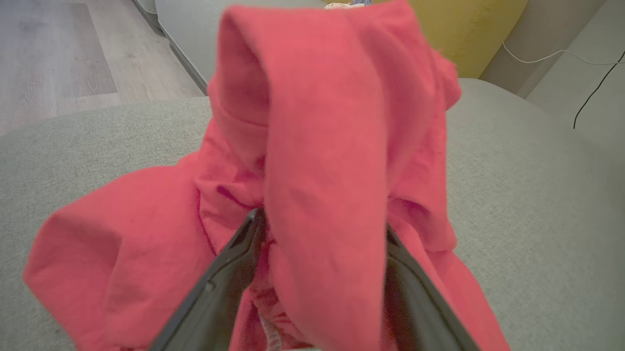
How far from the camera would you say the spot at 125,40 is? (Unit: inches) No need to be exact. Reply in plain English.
The spot at 125,40 has a depth from the camera of 47 inches.
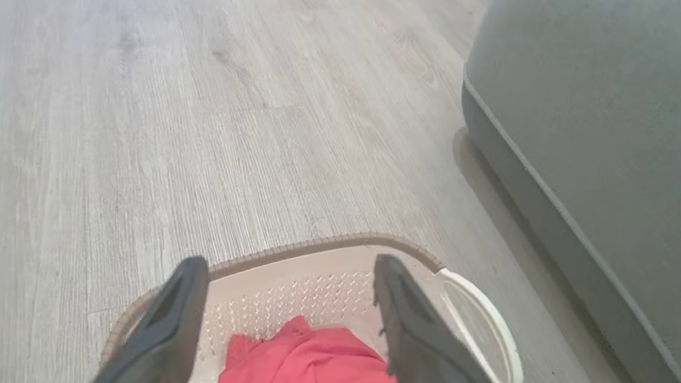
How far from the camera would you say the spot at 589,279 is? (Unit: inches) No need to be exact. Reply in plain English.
The spot at 589,279 has a depth from the camera of 19 inches.
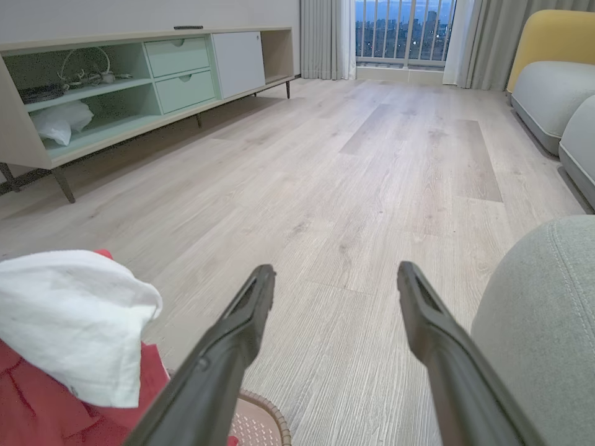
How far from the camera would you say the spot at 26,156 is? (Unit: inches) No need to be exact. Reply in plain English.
The spot at 26,156 has a depth from the camera of 42 inches.
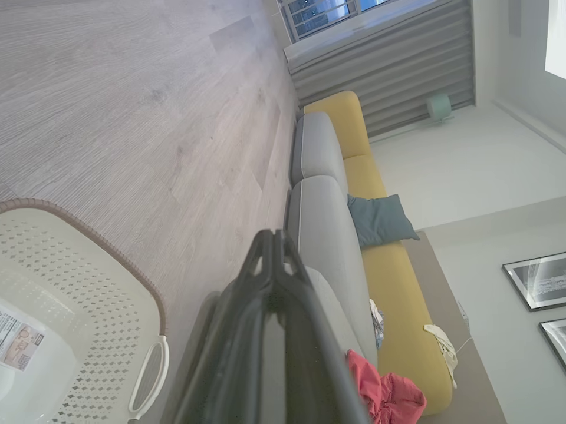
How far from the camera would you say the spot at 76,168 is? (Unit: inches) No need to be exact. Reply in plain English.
The spot at 76,168 has a depth from the camera of 22 inches.
